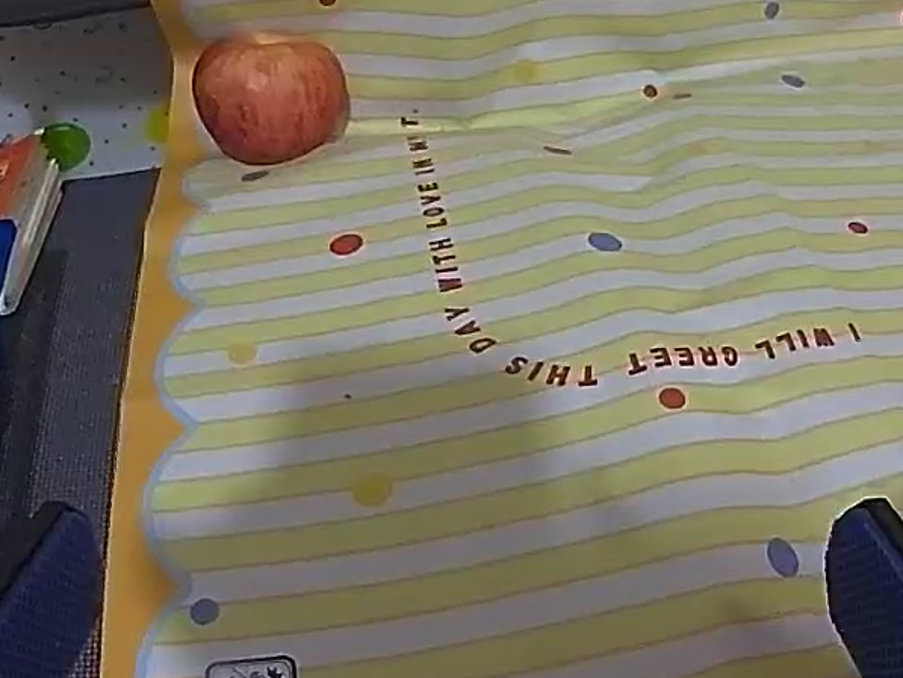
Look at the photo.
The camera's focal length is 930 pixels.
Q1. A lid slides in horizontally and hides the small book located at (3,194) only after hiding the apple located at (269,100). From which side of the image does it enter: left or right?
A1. right

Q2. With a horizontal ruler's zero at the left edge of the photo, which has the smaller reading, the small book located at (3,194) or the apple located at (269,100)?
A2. the small book

